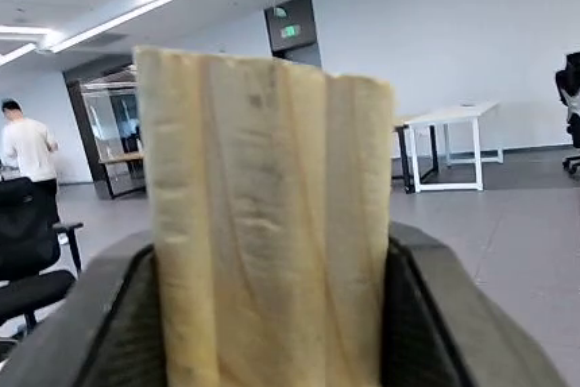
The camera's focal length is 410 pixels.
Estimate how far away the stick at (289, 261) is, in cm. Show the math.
Physical span ≈ 4.1 cm
Opposite edges: (159, 261), (383, 261)
Apparent span = 383 - 159 = 224 px
Depth = focal length × physical span / apparent span = 410 × 4.1 / 224 = 7.5 cm
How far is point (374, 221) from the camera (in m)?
0.07
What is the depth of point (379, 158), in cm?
7.3
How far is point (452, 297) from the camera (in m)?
0.07
